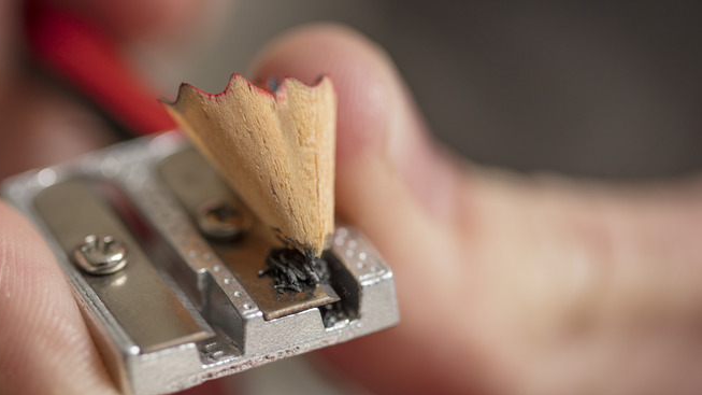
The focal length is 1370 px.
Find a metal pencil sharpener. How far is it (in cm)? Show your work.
Location: (188, 269)
Edge pixels: (1, 192), (391, 324)
Size in pixels = sqrt((391 - 1)^2 + (324 - 192)^2) = 412 px
Actual size: about 3.2 cm
Distance = focal length * actual size / size in pixels = 1370 * 3.2 / 412 = 10.6 cm
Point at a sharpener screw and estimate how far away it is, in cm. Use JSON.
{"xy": [223, 221], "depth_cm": 11.3}
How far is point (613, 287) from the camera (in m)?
0.148
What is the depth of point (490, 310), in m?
0.137
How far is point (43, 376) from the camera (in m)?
0.099
